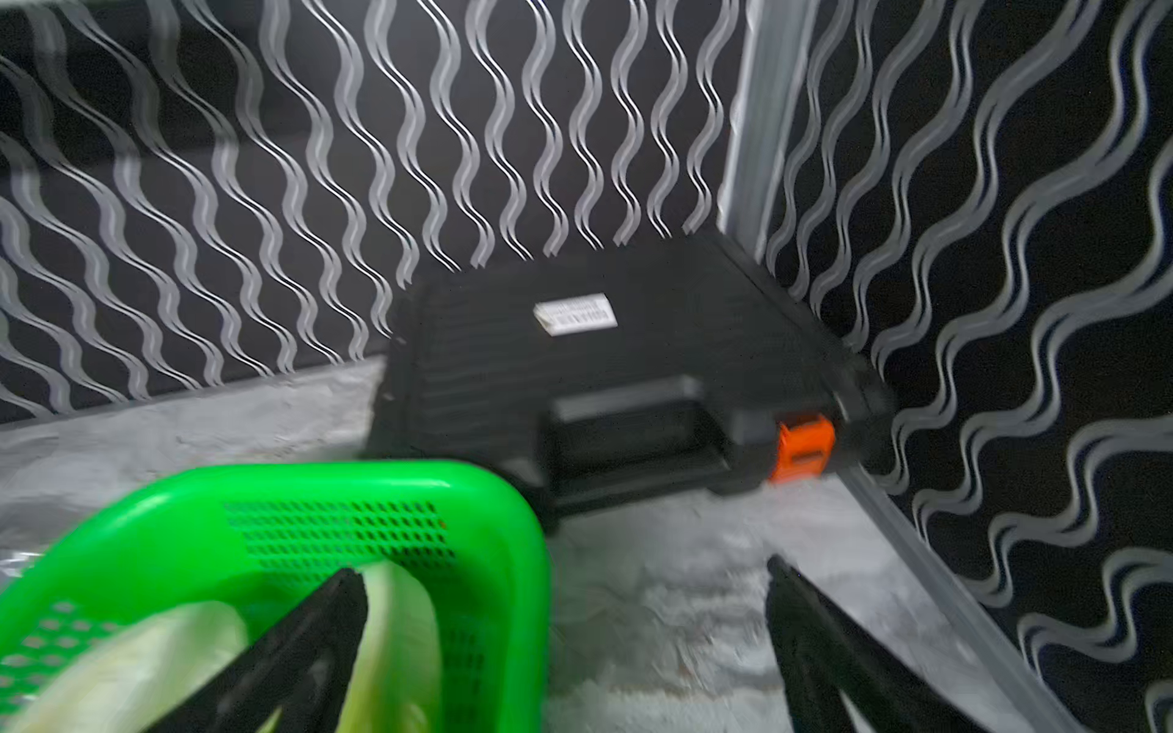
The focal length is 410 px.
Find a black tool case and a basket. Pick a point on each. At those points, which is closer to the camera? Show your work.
Black tool case: at (645, 405), depth ≈ 29.9 cm
Basket: at (238, 536), depth ≈ 25.9 cm
Compare the depths: 25.9 < 29.9
Answer: basket
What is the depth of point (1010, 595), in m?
0.255
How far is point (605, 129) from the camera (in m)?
0.431
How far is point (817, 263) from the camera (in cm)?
37.5
